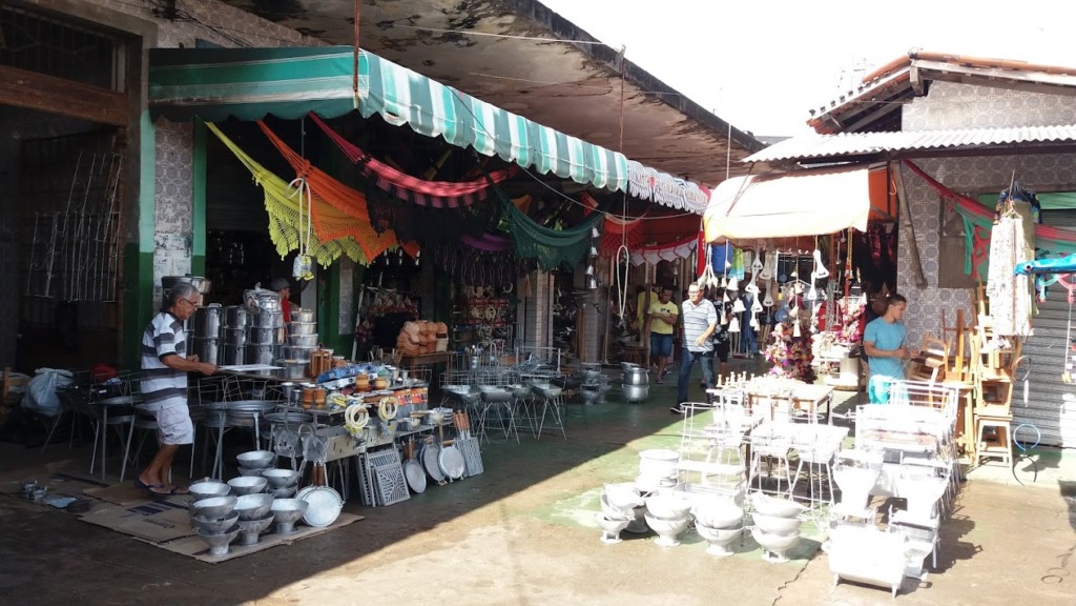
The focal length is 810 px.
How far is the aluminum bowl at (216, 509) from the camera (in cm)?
526.2
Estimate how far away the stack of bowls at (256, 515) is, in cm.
553.1
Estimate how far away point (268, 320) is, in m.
7.57
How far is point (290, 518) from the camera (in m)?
5.81
